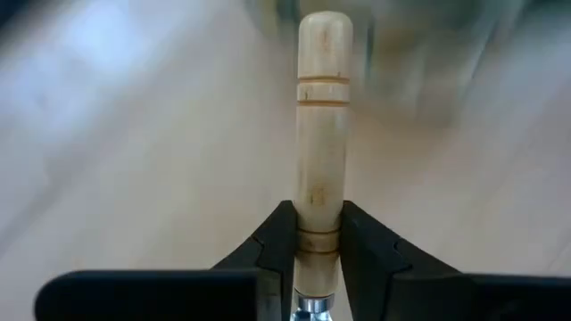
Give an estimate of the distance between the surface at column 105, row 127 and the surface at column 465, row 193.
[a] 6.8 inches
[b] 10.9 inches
b

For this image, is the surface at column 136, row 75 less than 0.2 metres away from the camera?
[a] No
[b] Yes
a

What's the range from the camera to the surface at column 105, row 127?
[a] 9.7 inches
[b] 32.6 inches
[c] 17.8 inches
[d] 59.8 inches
a

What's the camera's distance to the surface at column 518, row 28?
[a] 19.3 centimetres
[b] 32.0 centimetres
a

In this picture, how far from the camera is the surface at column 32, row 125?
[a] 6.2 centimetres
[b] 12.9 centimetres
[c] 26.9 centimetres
c

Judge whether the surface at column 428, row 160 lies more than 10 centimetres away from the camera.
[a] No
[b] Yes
b

